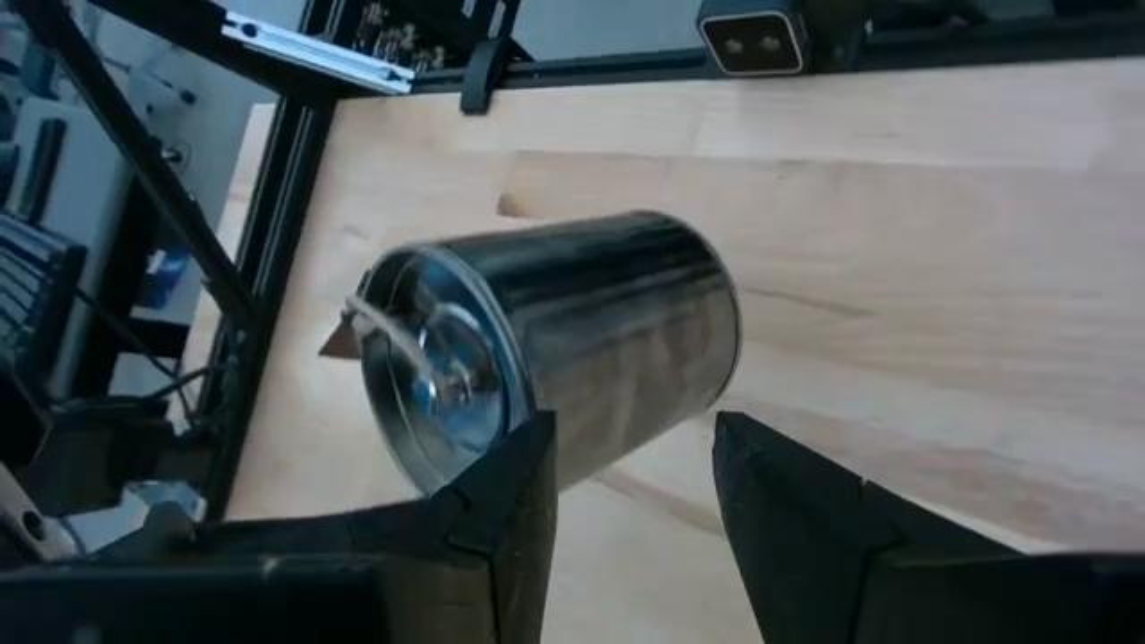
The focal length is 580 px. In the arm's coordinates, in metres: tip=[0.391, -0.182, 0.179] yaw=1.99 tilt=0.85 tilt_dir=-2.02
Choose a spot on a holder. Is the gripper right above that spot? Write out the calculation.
Holder: pixel (557, 360)
Where the gripper would land: (848, 461)
Error right in the image ≈ -0.023 m
Error up in the image ≈ 0.017 m
Image right, in the arm's axes = (cos(yaw), sin(yaw)) = (cos(1.99), sin(1.99)) = (-0.407, 0.913)
Image up, in the arm's axes = (-sin(yaw), cos(yaw)) = (-0.913, -0.407)
Move = error right × image right + error up × image up = -0.023 × (-0.407, 0.913) + 0.017 × (-0.913, -0.407) = (-0.006, -0.028) m
Target = tip + move = (0.391, -0.182) + (-0.006, -0.028) = (0.385, -0.210) m
Distance to move = √((-0.006)² + (-0.028)²) = 0.029 m
Lined up (within 0.02 m)? 0.029 ≥ 0.02, so no
